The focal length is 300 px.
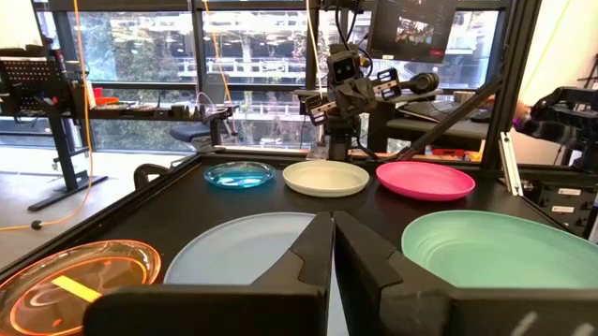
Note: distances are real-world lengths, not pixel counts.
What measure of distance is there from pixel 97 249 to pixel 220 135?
202.8 centimetres

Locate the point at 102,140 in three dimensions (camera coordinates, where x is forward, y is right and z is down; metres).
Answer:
(3.223, -2.089, -0.289)

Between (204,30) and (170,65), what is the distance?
49.8cm

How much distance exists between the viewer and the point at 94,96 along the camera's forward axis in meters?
1.948

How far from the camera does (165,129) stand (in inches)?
121.89

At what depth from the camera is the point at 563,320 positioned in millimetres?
35

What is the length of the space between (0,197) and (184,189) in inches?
105.67

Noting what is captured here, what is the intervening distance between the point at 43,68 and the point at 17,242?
40.64 inches

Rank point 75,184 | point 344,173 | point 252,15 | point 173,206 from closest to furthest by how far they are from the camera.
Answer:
point 173,206 → point 344,173 → point 75,184 → point 252,15

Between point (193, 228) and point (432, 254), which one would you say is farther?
point (193, 228)

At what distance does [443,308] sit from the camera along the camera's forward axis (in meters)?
0.038

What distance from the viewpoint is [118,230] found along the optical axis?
459 millimetres

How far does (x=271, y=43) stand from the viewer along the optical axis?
2.973 meters

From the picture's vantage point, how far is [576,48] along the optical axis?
8.305 feet

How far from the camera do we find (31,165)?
2.955 meters

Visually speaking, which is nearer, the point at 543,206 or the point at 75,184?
the point at 543,206

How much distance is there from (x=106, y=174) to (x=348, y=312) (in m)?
3.275

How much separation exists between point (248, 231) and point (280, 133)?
2798 mm

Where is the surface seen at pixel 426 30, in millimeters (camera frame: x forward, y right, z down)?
(1143, 482, -523)

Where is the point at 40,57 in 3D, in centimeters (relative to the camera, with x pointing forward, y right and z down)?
(176.9, -150.5, -64.4)

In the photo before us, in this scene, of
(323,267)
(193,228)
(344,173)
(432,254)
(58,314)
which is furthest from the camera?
(344,173)

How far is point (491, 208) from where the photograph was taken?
1.818ft

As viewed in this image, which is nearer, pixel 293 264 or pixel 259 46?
pixel 293 264
